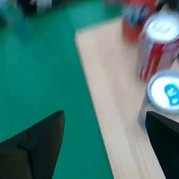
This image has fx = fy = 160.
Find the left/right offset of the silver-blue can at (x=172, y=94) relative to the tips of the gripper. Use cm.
8.3 centimeters to the right

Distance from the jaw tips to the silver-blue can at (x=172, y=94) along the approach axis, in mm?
76 millimeters

